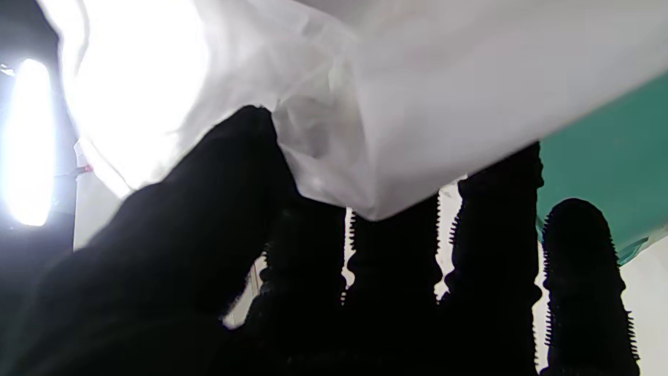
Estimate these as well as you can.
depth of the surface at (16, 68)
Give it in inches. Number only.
96.2

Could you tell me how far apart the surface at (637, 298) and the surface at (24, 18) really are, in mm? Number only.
3369

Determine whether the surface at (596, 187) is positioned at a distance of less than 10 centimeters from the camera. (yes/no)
No

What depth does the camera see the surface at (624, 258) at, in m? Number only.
0.244

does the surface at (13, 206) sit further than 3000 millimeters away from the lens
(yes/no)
No

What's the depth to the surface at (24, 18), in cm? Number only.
259.1

